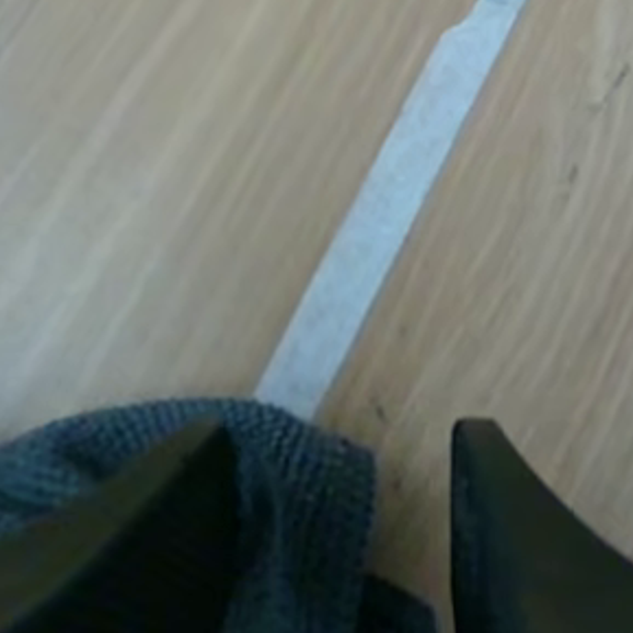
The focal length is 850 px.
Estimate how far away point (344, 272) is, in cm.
15.9
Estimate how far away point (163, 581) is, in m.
0.09
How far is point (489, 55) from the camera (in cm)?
17.0
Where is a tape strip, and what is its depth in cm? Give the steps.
Location: (325, 327)
Edges: (371, 168), (426, 196)
Span in the image = √((426 - 371)² + (196 - 168)²) = 62 px
Physical span ≈ 1.2 cm
Distance = focal length · physical span / span in the image = 850 · 1.2 / 62 = 16.5 cm
